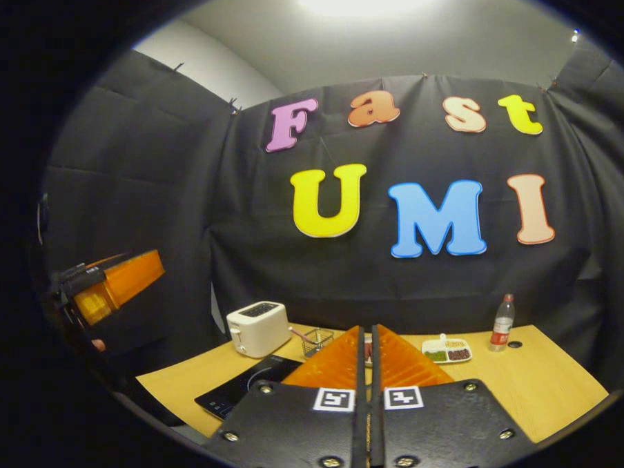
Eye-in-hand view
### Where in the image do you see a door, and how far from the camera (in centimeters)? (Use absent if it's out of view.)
absent

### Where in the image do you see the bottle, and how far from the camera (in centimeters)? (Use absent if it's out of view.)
503,322, 42.8 cm

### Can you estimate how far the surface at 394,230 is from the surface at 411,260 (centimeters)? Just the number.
14.3

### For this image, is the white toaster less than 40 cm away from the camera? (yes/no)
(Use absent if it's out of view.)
no

